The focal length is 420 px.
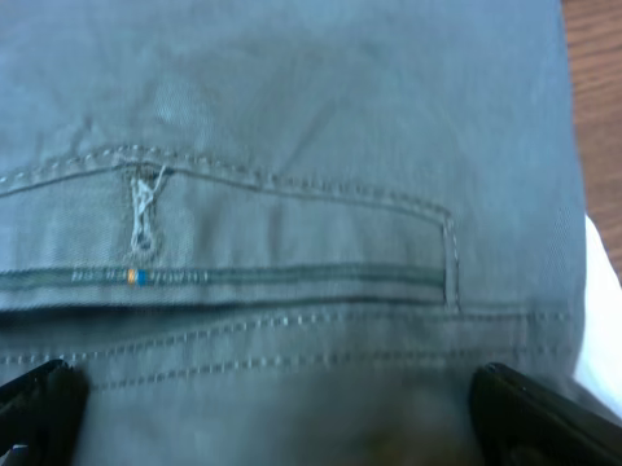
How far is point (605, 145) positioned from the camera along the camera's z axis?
0.198 metres

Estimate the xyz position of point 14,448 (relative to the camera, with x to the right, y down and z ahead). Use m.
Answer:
(-0.053, 0.039, 0.071)

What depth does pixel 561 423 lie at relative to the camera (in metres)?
0.071

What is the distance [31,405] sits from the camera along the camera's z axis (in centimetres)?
7.4

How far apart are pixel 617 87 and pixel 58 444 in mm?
263

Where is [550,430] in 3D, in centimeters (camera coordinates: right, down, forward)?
(4.0, 3.3, 7.3)

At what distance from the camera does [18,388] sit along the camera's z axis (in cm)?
7.2

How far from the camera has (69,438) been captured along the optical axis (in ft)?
0.291

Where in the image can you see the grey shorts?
[250,154]

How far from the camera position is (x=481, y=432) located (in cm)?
9.6

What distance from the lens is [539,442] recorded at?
0.077 m

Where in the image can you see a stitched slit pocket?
(187,275)

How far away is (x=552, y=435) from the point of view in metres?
0.073
